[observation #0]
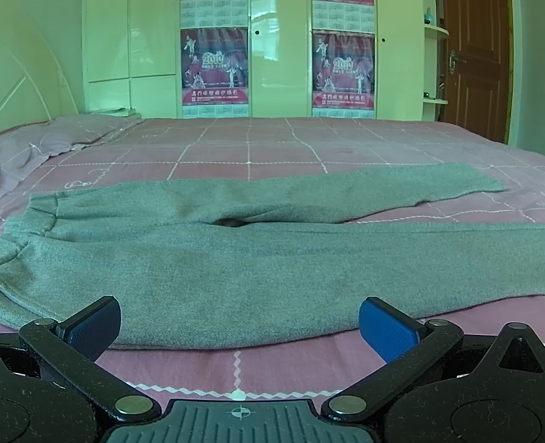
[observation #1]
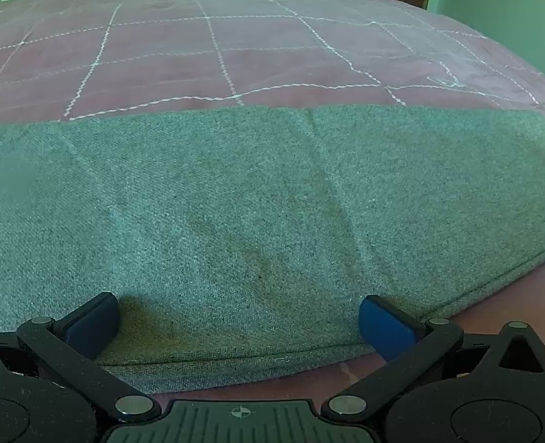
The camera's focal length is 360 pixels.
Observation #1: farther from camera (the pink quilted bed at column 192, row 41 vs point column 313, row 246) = pink quilted bed at column 192, row 41
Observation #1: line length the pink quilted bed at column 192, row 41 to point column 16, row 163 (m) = 0.30
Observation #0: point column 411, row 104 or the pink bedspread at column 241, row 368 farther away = point column 411, row 104
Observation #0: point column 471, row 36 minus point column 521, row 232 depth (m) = 1.93
